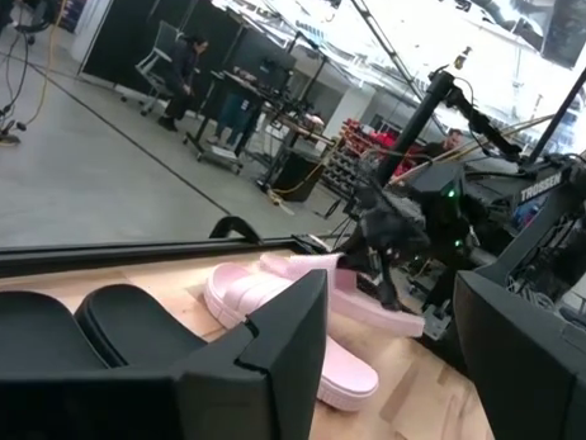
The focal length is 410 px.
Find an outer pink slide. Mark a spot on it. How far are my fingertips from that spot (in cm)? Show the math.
Where the fingertips would meet: pixel (393, 284), depth: about 11.0 cm
Outer pink slide: pixel (353, 304), depth: about 50.9 cm
Ahead = object depth - fingertip depth = 50.9 - 11.0 = 39.9 cm
Right of the fingertips: about -1.3 cm
Down from the fingertips: about 9.6 cm
Distance = sqrt(ahead^2 + right^2 + down^2) = sqrt(39.9^2 + (-1.3)^2 + 9.6^2) = 41.1 cm
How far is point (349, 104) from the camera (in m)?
4.228
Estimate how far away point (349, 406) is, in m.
0.401
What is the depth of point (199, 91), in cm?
396.0
